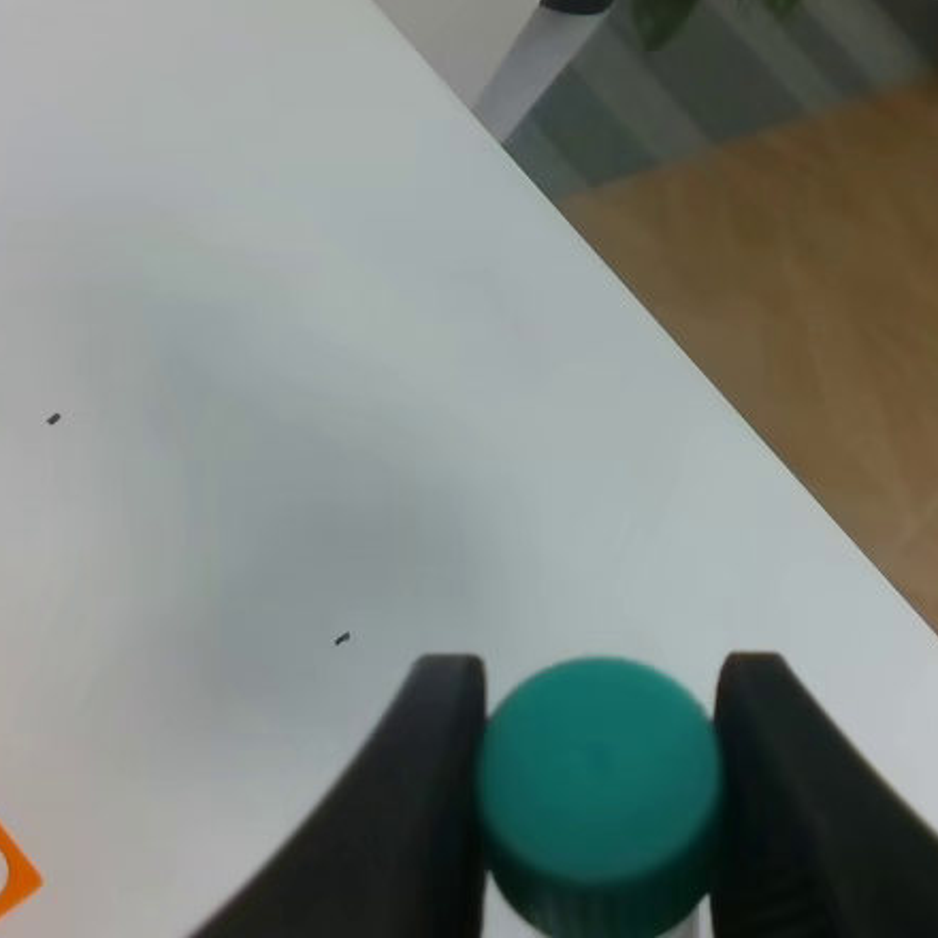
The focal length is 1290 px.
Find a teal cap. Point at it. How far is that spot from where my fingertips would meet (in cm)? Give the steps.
Where the fingertips would meet: at (598, 749), depth: about 12.4 cm
Teal cap: at (602, 766), depth: about 10.5 cm
Forward = object depth - fingertip depth = 10.5 - 12.4 = -1.9 cm
Right of the fingertips: about 0.0 cm
Down from the fingertips: about -0.3 cm
Total distance = sqrt(forward^2 + right^2 + down^2) = sqrt((-1.9)^2 + 0.0^2 + (-0.3)^2) = 1.9 cm
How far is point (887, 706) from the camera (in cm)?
57.8
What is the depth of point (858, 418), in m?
2.45
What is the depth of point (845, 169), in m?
2.96
